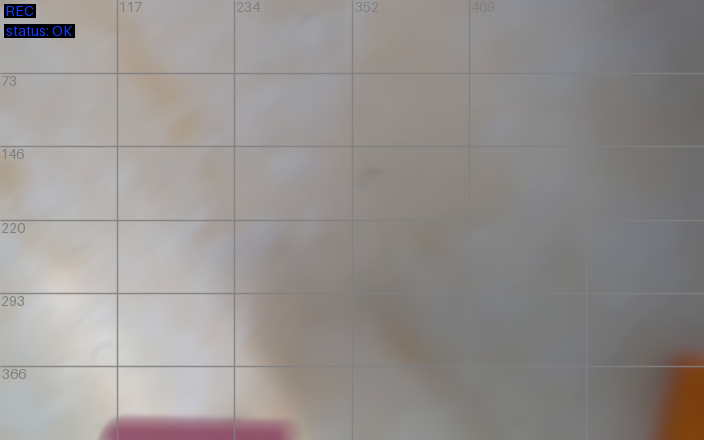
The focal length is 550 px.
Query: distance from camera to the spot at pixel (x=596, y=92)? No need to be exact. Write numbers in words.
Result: Fifteen centimetres
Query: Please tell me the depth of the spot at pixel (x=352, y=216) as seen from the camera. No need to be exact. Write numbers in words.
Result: Fifteen centimetres
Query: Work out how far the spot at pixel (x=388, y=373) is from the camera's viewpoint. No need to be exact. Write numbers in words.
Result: Fifteen centimetres
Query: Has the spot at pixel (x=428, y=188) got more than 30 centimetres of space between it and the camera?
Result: No
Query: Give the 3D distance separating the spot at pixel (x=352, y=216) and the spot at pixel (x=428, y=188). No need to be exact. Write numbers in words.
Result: Two centimetres
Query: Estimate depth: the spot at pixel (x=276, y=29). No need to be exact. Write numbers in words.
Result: Fourteen centimetres
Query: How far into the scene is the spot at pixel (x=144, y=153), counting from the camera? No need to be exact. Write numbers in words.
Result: Fourteen centimetres
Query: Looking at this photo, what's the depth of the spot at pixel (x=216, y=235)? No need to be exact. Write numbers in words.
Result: Fourteen centimetres
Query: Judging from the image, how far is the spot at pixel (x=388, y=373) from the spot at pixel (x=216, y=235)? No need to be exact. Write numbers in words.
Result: Five centimetres
